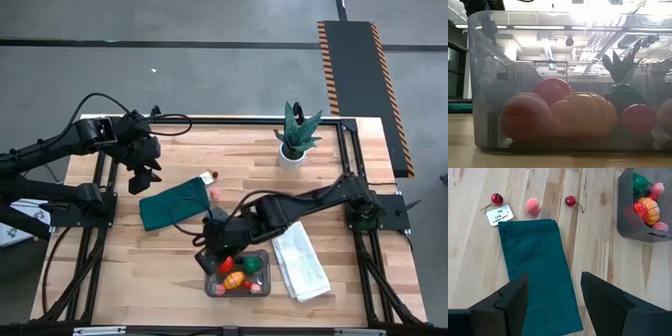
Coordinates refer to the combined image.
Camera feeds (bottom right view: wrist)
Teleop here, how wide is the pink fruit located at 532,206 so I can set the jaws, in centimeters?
2.9

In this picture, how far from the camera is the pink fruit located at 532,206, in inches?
12.3

